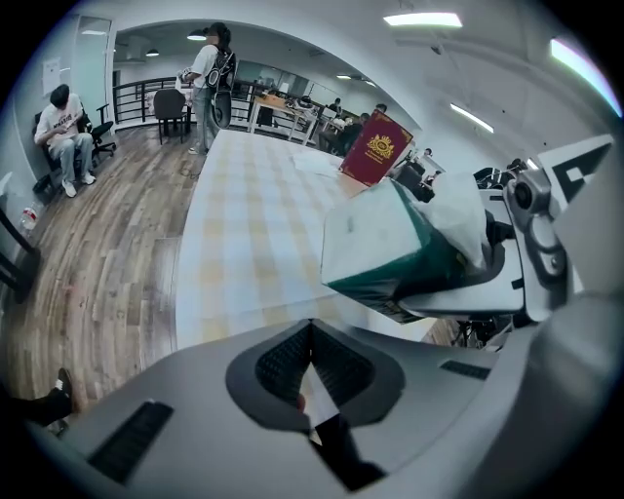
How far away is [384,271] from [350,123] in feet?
10.850

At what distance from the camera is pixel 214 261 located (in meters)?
0.166

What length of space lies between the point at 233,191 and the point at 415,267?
0.298m

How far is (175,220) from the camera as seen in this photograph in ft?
2.988

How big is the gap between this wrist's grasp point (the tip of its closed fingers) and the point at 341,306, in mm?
106

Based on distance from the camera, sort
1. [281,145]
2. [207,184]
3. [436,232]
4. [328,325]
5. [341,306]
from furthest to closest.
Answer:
1. [281,145]
2. [207,184]
3. [341,306]
4. [328,325]
5. [436,232]

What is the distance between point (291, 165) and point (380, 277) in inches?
17.40

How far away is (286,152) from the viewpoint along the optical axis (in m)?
0.469

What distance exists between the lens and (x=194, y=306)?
13.0 centimetres

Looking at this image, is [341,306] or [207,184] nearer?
[341,306]

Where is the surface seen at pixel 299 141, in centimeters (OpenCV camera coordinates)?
(-27.0, -244.9, 294.1)

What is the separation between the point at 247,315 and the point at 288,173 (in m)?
0.354

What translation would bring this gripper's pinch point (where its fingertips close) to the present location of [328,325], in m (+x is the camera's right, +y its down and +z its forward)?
(0.003, 0.000, -0.015)

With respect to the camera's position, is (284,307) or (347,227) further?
(284,307)

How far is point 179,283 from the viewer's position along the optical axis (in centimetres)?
13.5

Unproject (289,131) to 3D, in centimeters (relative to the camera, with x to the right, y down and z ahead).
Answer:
(-53.6, -280.4, 294.8)

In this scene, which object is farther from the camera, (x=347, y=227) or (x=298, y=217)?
(x=298, y=217)

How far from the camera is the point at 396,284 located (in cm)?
8.5

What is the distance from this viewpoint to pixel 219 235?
0.622 feet

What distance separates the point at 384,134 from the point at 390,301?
590mm

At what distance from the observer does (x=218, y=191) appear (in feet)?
0.774

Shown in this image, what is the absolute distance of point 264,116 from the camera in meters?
2.443

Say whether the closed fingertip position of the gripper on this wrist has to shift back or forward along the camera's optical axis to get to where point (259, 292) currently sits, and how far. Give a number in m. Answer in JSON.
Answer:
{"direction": "forward", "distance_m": 0.061}

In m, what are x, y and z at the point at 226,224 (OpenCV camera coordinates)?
(-0.129, -0.036, 0.204)

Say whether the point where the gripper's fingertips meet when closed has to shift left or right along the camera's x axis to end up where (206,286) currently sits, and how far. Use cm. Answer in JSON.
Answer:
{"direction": "left", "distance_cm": 13.0}

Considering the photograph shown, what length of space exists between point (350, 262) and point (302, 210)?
0.756 feet

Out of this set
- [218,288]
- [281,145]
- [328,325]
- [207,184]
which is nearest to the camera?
[328,325]
